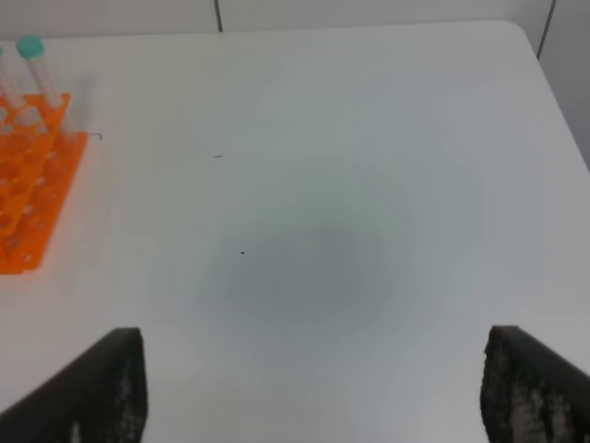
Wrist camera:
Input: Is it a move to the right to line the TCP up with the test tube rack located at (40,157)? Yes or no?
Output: No.
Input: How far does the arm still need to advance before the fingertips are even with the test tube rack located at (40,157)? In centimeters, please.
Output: 37.0cm.
